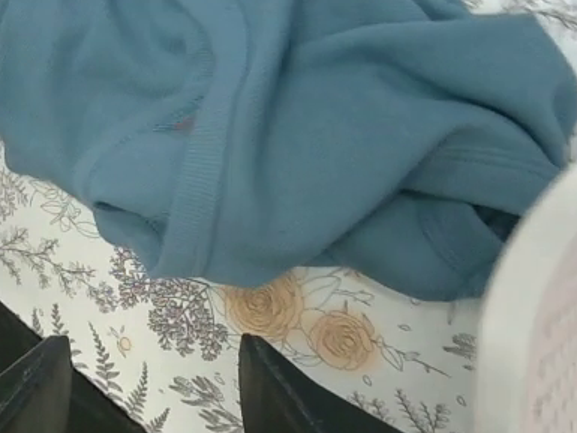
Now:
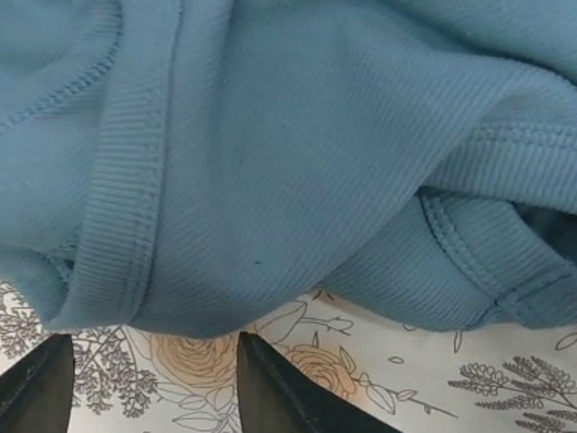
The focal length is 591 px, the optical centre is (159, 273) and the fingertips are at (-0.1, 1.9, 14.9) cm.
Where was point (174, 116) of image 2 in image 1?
[235, 132]
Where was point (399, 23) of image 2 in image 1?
[396, 77]
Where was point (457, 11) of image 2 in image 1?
[435, 70]
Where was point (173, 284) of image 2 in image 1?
[227, 243]
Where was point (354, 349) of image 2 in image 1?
[373, 317]
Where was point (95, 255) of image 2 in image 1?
[180, 220]
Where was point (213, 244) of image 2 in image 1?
[254, 218]
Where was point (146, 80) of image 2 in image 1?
[221, 109]
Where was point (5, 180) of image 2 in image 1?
[129, 169]
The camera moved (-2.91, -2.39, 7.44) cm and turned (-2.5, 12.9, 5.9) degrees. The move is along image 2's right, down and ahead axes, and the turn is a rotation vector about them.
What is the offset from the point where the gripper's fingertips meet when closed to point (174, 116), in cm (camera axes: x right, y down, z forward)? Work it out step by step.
In image 1: (235, 132)
Lens distortion: small
With the camera's turn undone = (235, 132) rotated by (2.5, -12.9, -5.9) degrees = (85, 104)
Disparity in x = 85 - 174 = -89 px
Pixels from centre = 85 - 159 = -74 px
Depth = (focal length · move right - pixels from centre · move ahead) / disparity = (591 · (-2.91) - (-74) · 7.44) / (-89) = (-1719.81 - (-550.56)) / (-89) = -1169.25 / (-89) = 13.1 cm
Right of the camera = (x - centre x) · depth / focal length = (174 - 159) · 13.1 / 591 = 0.3 cm
Down from the camera = (y - centre y) · depth / focal length = (116 - 273) · 13.1 / 591 = -3.5 cm
Offset = (right, down, depth) - fingertips = (0.3, -3.5, 13.1) - (-0.1, 1.9, 14.9) = (0.4, -5.4, -1.8) cm
Would the fingertips close on that exact spot? no
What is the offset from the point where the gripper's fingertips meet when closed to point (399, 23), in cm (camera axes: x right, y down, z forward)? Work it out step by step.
In image 1: (396, 77)
Lens distortion: small
With the camera's turn undone = (396, 77) rotated by (2.5, -12.9, -5.9) degrees = (233, 44)
Disparity in x = 233 - 399 = -166 px
Pixels from centre = 233 - 159 = 74 px
Depth = (focal length · move right - pixels from centre · move ahead) / disparity = (591 · (-2.91) - 74 · 7.44) / (-166) = (-1719.81 - 550.56) / (-166) = -2270.37 / (-166) = 13.7 cm
Right of the camera = (x - centre x) · depth / focal length = (399 - 159) · 13.7 / 591 = 5.6 cm
Down from the camera = (y - centre y) · depth / focal length = (23 - 273) · 13.7 / 591 = -5.8 cm
Offset = (right, down, depth) - fingertips = (5.6, -5.8, 13.7) - (-0.1, 1.9, 14.9) = (5.7, -7.7, -1.2) cm
Would the fingertips close on that exact spot? no
